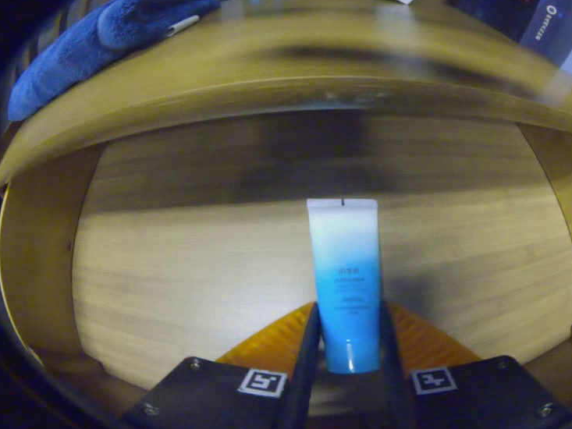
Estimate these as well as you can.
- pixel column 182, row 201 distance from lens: 196 millimeters
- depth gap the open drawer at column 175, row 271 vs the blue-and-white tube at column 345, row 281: 54 millimeters
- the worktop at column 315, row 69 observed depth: 72 millimeters
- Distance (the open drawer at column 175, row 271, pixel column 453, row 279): 198 millimeters
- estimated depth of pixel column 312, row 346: 102 millimeters
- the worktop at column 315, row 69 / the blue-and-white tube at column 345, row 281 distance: 107 millimeters
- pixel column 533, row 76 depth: 71 millimeters
